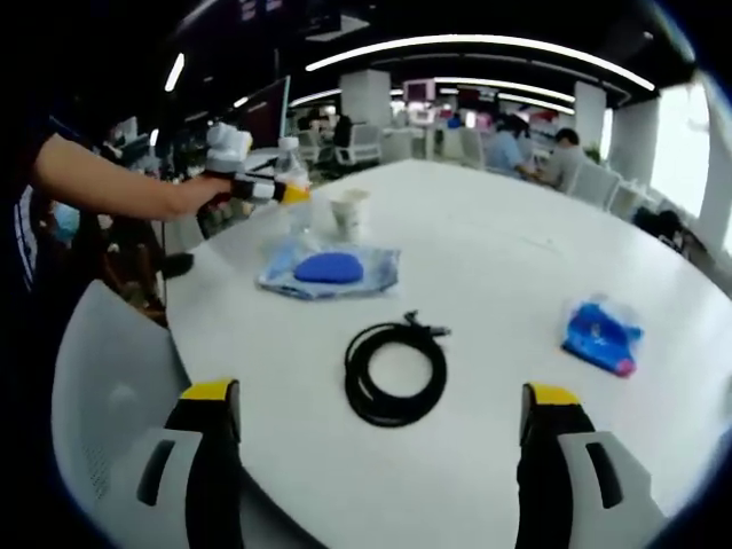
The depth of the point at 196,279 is 16 inches.
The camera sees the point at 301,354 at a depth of 10 inches.
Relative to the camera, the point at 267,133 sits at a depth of 24 inches.
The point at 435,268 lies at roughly 14 inches from the camera.
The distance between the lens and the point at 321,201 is 26 inches.
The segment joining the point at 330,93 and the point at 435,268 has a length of 244 inches.
